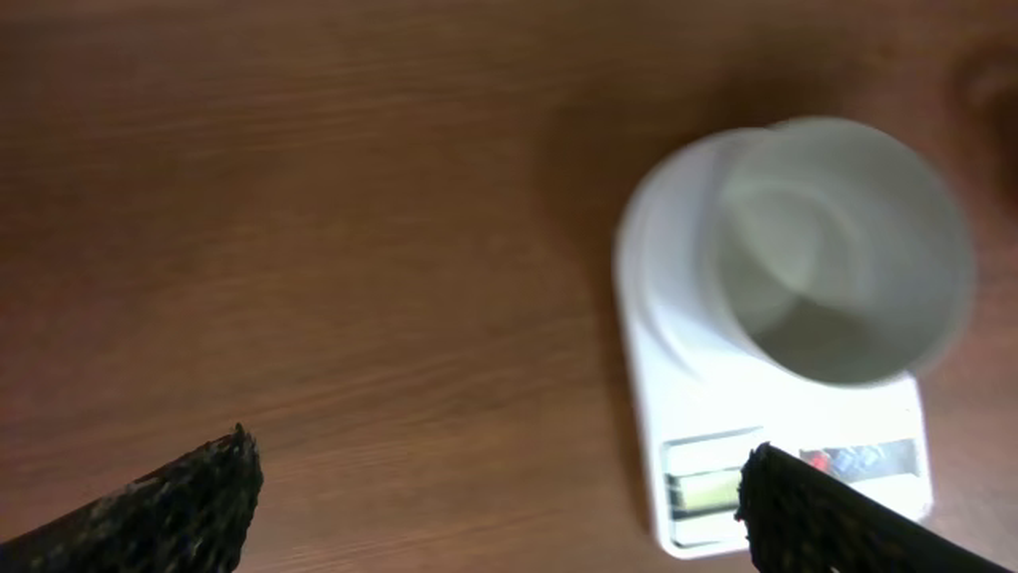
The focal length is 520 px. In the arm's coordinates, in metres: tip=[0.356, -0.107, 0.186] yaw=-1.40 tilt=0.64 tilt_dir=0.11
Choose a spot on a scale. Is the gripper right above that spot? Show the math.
Scale: pixel (719, 403)
Going straight down, the gripper lands at: (490, 411)
Gap right in the image ≈ 0.121 m
Gap up in the image ≈ 0.006 m
Image right, in the arm's axes = (cos(yaw), sin(yaw)) = (cos(-1.40), sin(-1.40)) = (0.170, -0.985)
Image up, in the arm's axes = (-sin(yaw), cos(yaw)) = (0.985, 0.170)
Move = gap right · image right + gap up · image up = 0.121 · (0.170, -0.985) + 0.006 · (0.985, 0.170) = (0.026, -0.118) m
Goal = tip + move = (0.356, -0.107) + (0.026, -0.118) = (0.382, -0.225) m
Length of the move = √(0.026² + (-0.118)²) = 0.121 m
Lined up (within 0.02 m)? 0.121 ≥ 0.02, so no
